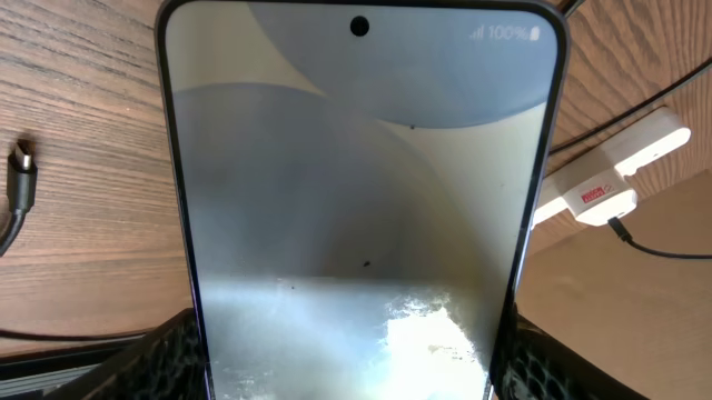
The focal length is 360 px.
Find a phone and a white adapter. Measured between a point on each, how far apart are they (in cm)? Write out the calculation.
Phone: pixel (362, 110), depth ≈ 6.9 cm
White adapter: pixel (586, 188), depth ≈ 31.8 cm
Offset across the image ≈ 20.3 cm
Depth offset = 31.8 - 6.9 = 24.9 cm
Straight-line distance = sqrt(offset across the image^2 + depth offset^2) = sqrt(20.3^2 + 24.9^2) = 32.1 cm
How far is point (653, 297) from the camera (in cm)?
59.6
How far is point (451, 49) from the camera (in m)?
0.065
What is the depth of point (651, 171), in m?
0.473
